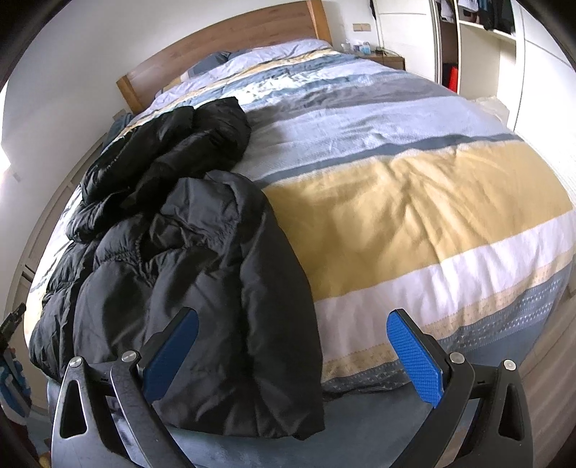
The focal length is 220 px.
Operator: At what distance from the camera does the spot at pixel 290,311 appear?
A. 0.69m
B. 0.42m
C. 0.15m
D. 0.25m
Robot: C
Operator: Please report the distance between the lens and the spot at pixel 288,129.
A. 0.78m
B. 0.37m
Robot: B
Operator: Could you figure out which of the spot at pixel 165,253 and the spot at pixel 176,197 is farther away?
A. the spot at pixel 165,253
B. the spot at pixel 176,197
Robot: B
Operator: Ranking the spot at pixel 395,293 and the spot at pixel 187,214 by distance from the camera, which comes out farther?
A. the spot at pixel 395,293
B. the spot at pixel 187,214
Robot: B
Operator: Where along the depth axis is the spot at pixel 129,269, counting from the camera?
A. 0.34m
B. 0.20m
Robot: B
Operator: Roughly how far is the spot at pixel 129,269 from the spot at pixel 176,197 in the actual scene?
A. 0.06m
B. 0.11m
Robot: B
